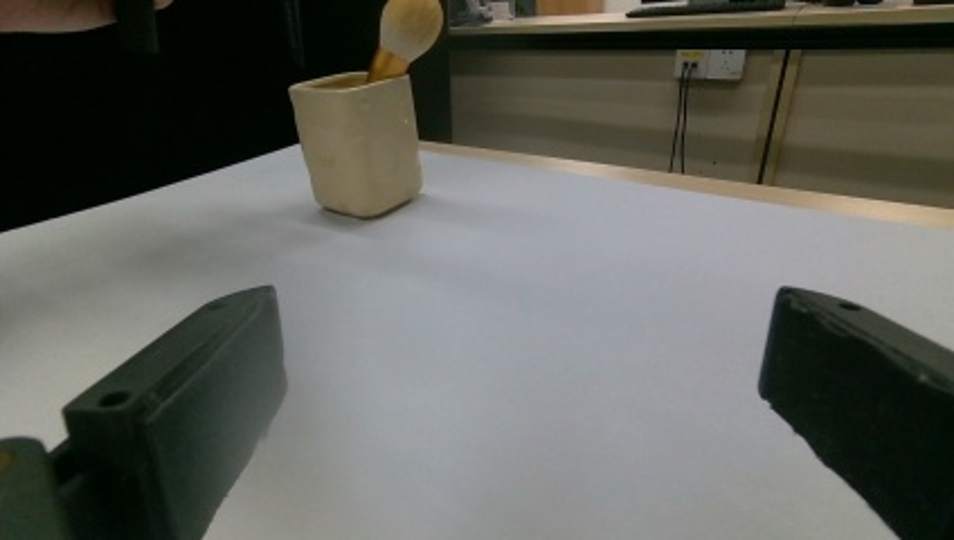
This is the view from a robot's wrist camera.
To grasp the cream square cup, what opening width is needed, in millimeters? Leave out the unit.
97
